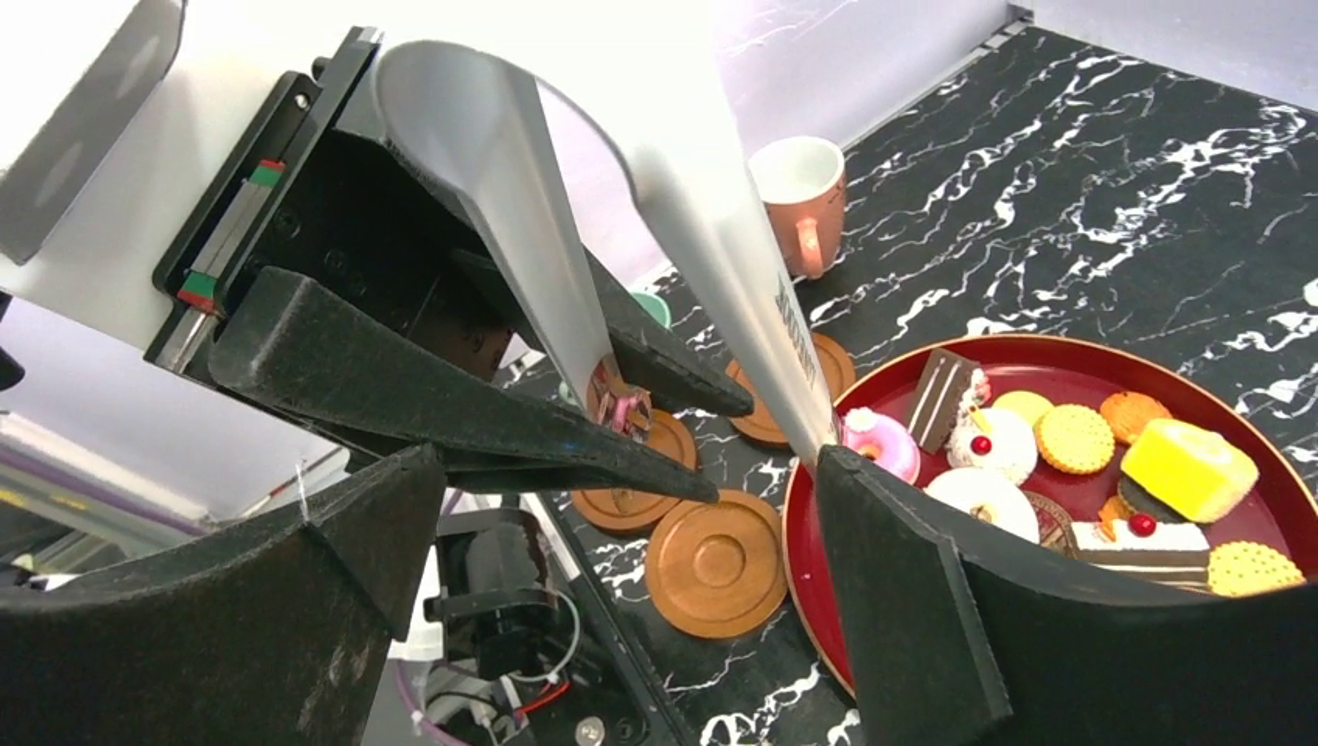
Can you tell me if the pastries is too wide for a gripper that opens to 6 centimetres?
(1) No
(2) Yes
1
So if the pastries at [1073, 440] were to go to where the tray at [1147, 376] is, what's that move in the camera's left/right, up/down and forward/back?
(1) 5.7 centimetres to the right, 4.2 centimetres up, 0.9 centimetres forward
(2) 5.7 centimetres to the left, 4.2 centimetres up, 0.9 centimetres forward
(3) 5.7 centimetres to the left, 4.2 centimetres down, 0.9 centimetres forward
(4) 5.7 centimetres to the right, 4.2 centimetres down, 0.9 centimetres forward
1
